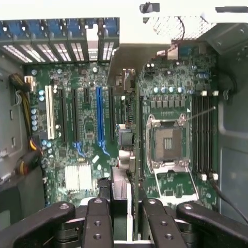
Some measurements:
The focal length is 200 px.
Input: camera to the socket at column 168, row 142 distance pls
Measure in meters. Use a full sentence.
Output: The range from the camera to the socket at column 168, row 142 is 0.361 metres.
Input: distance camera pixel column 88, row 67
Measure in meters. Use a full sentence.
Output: From where the picture was taken, pixel column 88, row 67 is about 0.338 metres away.
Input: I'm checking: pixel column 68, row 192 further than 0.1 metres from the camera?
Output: yes
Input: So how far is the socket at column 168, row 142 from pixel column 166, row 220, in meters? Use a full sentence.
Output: The real-world distance between the socket at column 168, row 142 and pixel column 166, row 220 is approximately 0.279 metres.
